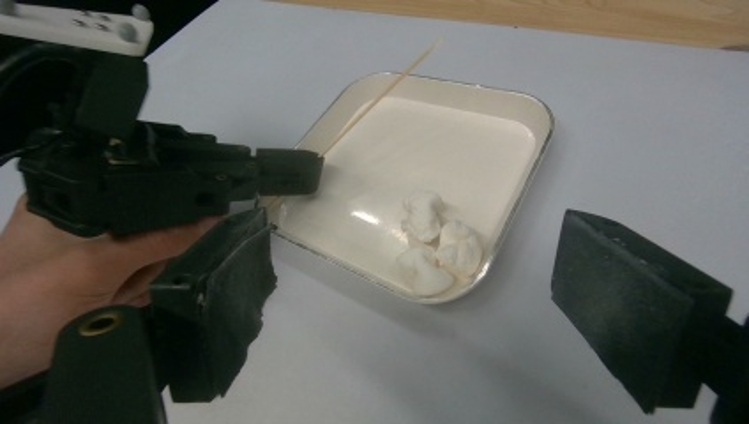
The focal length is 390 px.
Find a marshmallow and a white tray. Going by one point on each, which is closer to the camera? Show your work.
Marshmallow: at (430, 280), depth: about 18.6 cm
White tray: at (451, 138), depth: about 25.7 cm
Compare the depths: 18.6 < 25.7
Closer to the camera: marshmallow
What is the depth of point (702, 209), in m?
0.19
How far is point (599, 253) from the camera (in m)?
0.08
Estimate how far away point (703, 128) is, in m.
0.21
